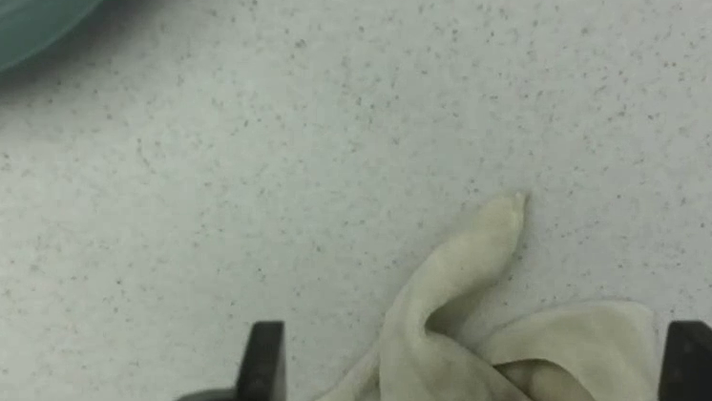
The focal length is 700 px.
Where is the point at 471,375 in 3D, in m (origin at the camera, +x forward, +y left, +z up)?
(0.308, -0.051, -0.078)

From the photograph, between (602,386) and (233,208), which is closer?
(233,208)

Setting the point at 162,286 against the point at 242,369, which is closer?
the point at 242,369

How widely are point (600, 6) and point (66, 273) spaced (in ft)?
0.854

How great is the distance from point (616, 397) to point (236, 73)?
0.238 m

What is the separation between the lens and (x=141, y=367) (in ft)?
1.099

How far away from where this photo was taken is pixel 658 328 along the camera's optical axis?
346 mm

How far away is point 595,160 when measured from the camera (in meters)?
0.317

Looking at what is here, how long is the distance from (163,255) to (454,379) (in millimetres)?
143

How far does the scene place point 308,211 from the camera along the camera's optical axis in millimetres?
316

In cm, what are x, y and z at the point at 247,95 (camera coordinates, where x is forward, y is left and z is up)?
(29.9, 4.6, 4.4)

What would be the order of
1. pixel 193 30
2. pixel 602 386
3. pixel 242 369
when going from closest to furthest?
pixel 242 369
pixel 193 30
pixel 602 386

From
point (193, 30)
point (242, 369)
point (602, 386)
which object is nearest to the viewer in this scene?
point (242, 369)

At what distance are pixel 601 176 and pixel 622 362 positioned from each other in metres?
0.095

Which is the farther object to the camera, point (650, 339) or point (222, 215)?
point (650, 339)

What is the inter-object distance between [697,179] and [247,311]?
21.5cm

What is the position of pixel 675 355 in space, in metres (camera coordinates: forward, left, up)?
(0.154, -0.070, -0.034)

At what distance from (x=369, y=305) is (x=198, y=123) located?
11.6 cm

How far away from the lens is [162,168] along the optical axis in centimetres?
30.6

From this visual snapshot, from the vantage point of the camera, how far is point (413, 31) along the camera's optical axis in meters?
0.295

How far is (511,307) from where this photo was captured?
1.109ft

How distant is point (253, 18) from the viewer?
0.949 ft

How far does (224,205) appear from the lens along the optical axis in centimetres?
31.3
